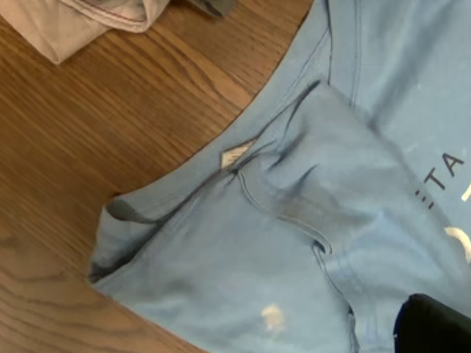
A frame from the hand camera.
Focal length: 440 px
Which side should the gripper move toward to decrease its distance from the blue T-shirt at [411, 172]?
Right.

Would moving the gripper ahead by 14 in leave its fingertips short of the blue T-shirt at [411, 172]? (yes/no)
No.

